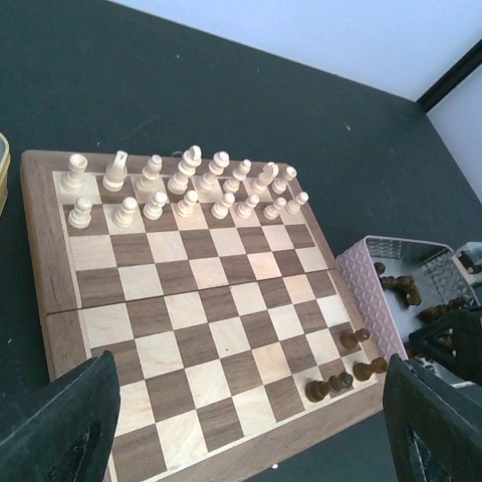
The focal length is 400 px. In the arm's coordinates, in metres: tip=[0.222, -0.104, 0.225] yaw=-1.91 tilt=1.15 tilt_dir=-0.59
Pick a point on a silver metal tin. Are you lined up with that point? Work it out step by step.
Silver metal tin: at (370, 291)
Where the gripper would land, going straight down: (88, 471)
Offset right in the image: about 0.239 m
Offset up in the image: about 0.181 m
Image right, in the arm's axes = (cos(yaw), sin(yaw)) = (cos(-1.91), sin(-1.91)) = (-0.333, -0.943)
Image up, in the arm's axes = (-sin(yaw), cos(yaw)) = (0.943, -0.333)
Move = offset right * image right + offset up * image up = 0.239 * (-0.333, -0.943) + 0.181 * (0.943, -0.333) = (0.091, -0.286) m
Goal = tip + move = (0.222, -0.104) + (0.091, -0.286) = (0.313, -0.390) m
Distance to move = sqrt(0.091^2 + (-0.286)^2) = 0.300 m
Lined up (within 0.02 m)? 0.300 >= 0.02, so no
